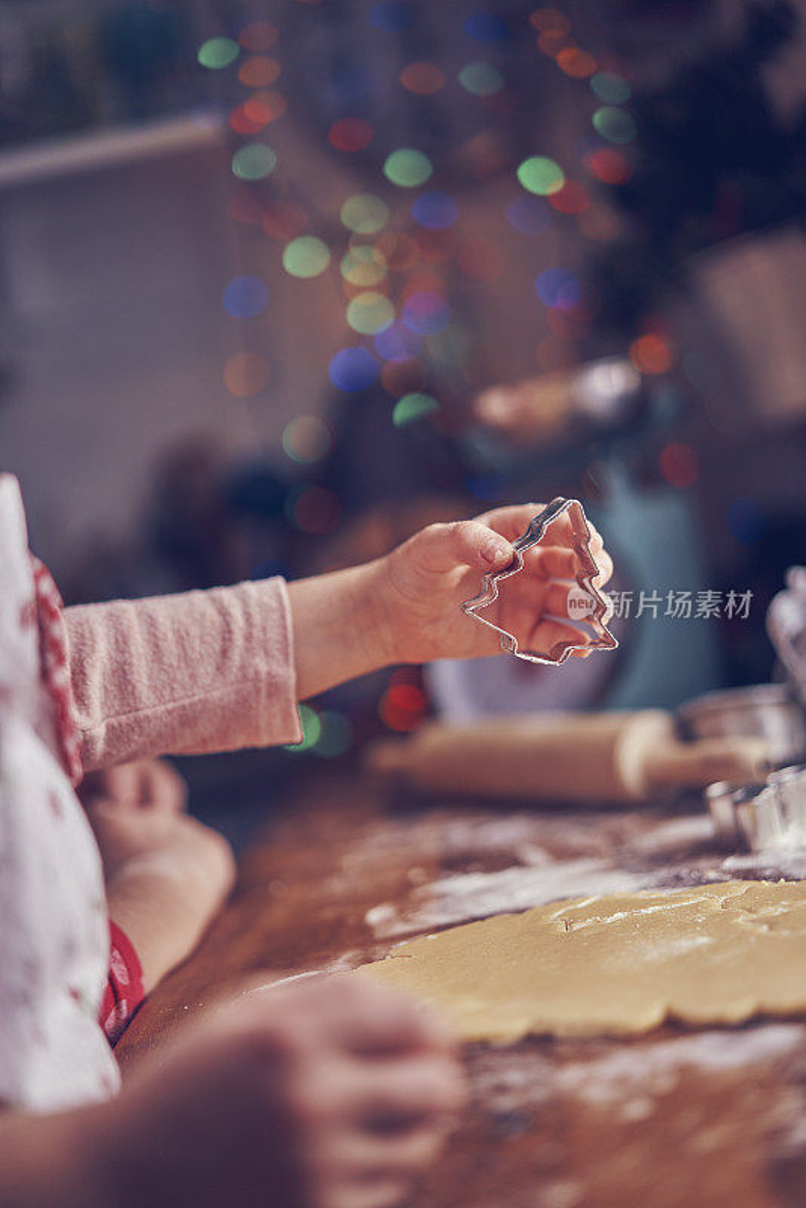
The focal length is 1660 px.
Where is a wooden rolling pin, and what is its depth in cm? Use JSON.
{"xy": [566, 758], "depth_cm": 124.8}
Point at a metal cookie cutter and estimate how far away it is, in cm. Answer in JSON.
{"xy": [581, 579], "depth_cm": 95.4}
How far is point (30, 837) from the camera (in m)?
0.70
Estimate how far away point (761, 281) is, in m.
1.44
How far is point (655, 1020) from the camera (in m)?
0.75
